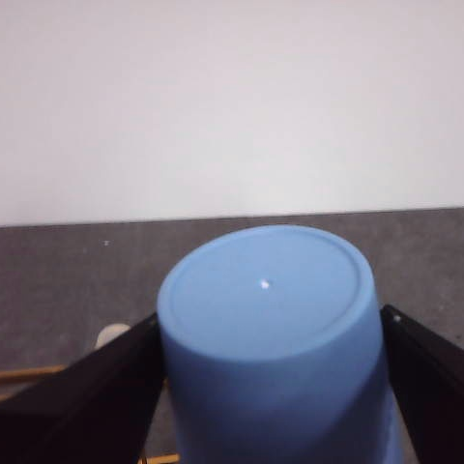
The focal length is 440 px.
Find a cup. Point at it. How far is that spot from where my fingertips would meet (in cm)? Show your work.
Where the fingertips would meet: at (275, 321), depth: about 13.3 cm
Cup: at (269, 339), depth: about 9.4 cm
Forward = object depth - fingertip depth = 9.4 - 13.3 = -3.9 cm
Right of the fingertips: about -0.1 cm
Down from the fingertips: about -0.4 cm
Total distance = sqrt(forward^2 + right^2 + down^2) = sqrt((-3.9)^2 + (-0.1)^2 + (-0.4)^2) = 3.9 cm
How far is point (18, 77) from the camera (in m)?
0.506
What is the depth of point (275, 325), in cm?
9.7
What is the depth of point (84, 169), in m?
0.577
